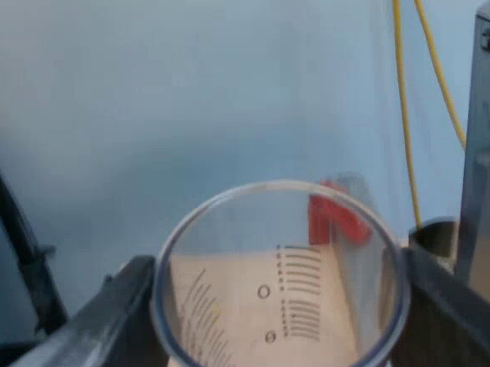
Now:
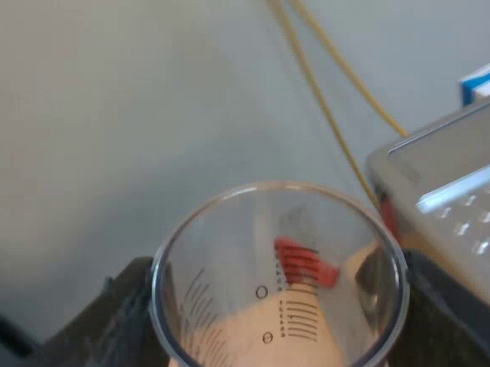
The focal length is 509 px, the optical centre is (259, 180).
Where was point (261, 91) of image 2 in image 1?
[344, 83]
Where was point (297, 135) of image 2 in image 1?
[363, 143]
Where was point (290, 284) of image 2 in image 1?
moved
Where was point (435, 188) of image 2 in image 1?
out of view
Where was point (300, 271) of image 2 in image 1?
moved
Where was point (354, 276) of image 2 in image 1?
moved
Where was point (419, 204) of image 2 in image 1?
out of view
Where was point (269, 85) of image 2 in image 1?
[355, 80]
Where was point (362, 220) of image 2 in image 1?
moved
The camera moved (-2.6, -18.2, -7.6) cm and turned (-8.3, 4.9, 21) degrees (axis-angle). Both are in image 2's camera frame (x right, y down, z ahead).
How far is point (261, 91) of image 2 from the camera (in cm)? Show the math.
In image 1: (344, 83)
Lens distortion: small
Without the rotation = (344, 83) rotated by (8.3, -4.9, -21) degrees = (248, -11)
Shift in y = -11 - 91 = -102 px
Pixels from centre = -11 - 180 = -191 px
Depth = (focal length · move down - pixels from centre · move ahead) / shift = (509 · (-18.2) - (-191) · (-7.6)) / (-102) = (-9263.8 - 1451.6) / (-102) = -10715.4 / (-102) = 105.1 cm
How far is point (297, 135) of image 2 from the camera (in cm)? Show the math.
In image 1: (363, 143)
Lens distortion: small
Without the rotation = (363, 143) rotated by (8.3, -4.9, -21) degrees = (287, 42)
Shift in y = 42 - 135 = -93 px
Pixels from centre = 42 - 180 = -138 px
Depth = (focal length · move down - pixels from centre · move ahead) / shift = (509 · (-18.2) - (-138) · (-7.6)) / (-93) = (-9263.8 - 1048.8) / (-93) = -10312.6 / (-93) = 110.9 cm
